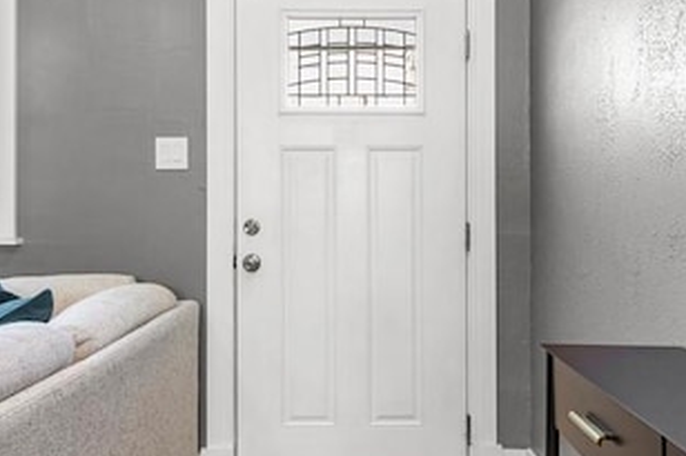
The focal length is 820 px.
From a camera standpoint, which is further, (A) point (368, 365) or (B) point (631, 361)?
(A) point (368, 365)

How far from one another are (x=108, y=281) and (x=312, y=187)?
794mm

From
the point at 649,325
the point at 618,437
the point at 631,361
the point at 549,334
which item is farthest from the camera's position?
the point at 549,334

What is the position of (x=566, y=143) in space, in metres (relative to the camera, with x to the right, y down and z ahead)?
(0.70, -0.26, 2.53)

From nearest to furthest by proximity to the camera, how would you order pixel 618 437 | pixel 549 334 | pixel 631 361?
pixel 618 437 < pixel 631 361 < pixel 549 334

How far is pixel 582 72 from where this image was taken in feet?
7.81

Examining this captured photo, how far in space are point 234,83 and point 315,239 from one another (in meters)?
0.64

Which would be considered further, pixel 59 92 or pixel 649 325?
pixel 59 92

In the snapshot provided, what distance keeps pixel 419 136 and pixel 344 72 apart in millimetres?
368

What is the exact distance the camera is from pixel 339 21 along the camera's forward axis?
3.01 m

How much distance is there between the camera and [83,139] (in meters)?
3.01

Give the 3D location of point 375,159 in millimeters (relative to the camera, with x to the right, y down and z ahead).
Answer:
(119, -256, 3008)

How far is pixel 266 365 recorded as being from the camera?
3.02 meters

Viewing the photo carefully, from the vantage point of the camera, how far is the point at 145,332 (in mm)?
2253

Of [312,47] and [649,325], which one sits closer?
[649,325]

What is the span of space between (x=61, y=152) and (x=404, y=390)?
5.05 ft

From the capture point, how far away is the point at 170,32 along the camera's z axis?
9.83ft

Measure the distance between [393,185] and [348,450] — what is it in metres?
0.99

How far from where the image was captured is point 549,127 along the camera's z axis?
108 inches

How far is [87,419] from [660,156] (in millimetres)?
1352

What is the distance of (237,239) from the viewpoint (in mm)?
3006

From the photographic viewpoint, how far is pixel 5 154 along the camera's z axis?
118 inches

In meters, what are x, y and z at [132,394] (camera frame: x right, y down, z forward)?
(-0.52, 0.41, 2.04)
